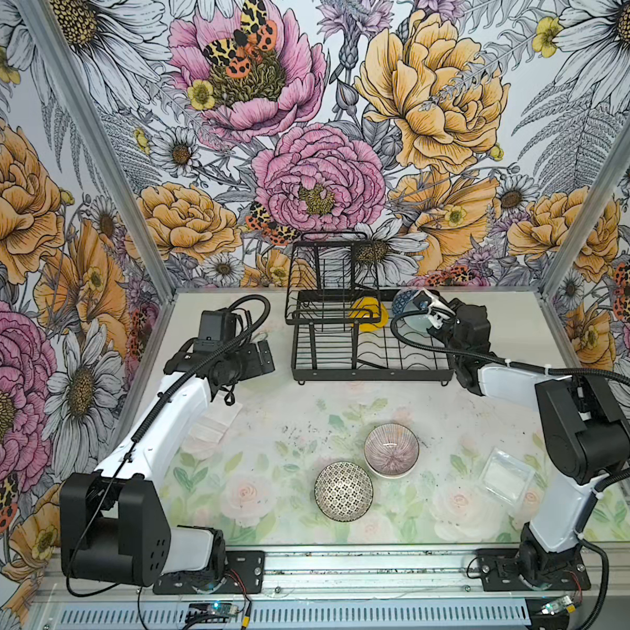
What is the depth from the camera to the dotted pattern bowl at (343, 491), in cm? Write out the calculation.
True size ≈ 11.7 cm
Edges: (322, 512), (364, 470)
Apparent size = √((364 - 322)² + (512 - 470)²) = 59 px
Focal length ≈ 400 px
Distance from the camera = focal length · true size / apparent size = 400 · 11.7 / 59 = 79.3 cm
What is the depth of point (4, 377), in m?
0.671
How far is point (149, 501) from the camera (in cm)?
42.2
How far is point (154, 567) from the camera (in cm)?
44.2
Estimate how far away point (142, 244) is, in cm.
110.5
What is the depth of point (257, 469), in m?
0.892
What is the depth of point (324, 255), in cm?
118.0
